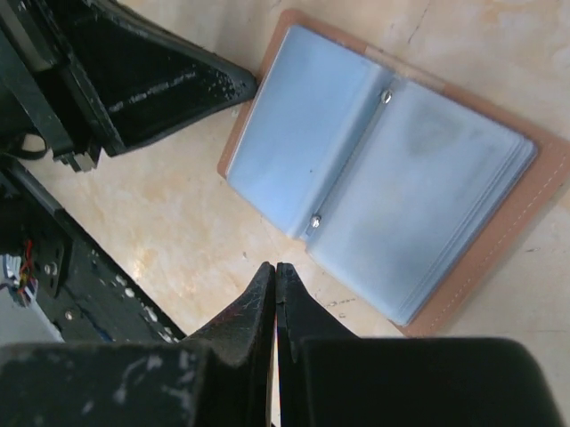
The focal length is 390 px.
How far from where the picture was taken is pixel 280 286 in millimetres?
115

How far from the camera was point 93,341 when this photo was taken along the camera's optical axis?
13.95 inches

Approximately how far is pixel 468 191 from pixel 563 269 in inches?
1.79

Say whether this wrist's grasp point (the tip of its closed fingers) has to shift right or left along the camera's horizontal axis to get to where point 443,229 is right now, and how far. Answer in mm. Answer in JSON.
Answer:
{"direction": "right", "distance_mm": 70}

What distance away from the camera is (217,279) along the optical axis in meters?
0.262

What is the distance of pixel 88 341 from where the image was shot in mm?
360

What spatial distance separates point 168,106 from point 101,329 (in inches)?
9.58

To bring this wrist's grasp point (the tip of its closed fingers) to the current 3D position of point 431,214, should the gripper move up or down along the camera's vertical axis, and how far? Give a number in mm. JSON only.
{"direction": "up", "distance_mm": 21}

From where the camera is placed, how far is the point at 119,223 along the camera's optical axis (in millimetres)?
329

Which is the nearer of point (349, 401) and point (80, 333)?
point (349, 401)

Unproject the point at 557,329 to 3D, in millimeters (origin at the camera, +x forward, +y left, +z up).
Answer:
(149, -107, -46)

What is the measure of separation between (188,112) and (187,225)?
0.309ft

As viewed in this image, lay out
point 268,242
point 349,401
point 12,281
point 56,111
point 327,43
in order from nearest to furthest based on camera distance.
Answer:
point 349,401, point 56,111, point 327,43, point 268,242, point 12,281

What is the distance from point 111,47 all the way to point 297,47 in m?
0.089

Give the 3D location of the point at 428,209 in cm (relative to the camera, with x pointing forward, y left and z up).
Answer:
(16.5, -6.2, 0.2)

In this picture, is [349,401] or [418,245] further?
[418,245]

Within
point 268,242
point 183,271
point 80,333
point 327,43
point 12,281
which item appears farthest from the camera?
point 12,281

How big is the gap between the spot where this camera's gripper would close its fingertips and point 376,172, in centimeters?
6.7

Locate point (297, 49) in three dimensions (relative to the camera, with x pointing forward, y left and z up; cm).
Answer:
(19.7, -0.7, 8.4)

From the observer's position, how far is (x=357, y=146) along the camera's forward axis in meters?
0.182

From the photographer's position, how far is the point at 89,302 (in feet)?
1.190

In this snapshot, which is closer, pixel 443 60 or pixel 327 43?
pixel 443 60

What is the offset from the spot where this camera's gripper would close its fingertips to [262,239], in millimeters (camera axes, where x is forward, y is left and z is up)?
(87, 11, 5)

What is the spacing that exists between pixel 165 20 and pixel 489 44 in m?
0.218

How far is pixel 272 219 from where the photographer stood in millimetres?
213

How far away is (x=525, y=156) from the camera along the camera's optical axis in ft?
0.487

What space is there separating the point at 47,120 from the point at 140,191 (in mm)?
146
